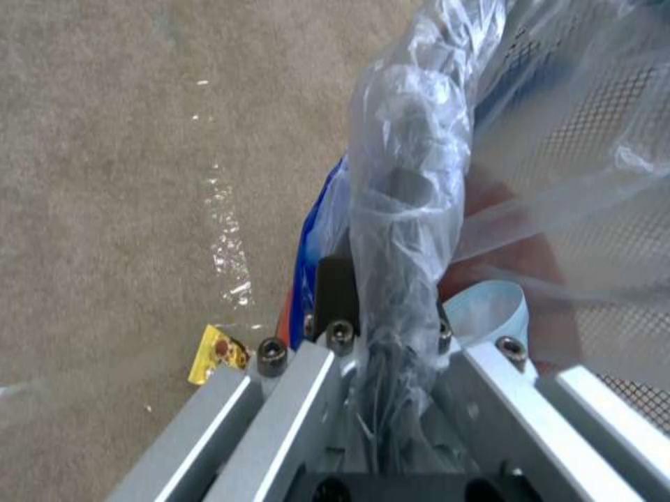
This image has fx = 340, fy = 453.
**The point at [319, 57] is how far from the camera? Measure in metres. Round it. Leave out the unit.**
0.69

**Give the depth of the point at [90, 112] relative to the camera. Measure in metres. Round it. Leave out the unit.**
0.47

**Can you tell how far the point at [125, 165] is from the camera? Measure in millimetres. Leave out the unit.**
467

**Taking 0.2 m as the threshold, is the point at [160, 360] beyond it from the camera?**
yep

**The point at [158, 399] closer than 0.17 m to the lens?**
nope

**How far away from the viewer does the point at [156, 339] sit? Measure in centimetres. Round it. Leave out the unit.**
41

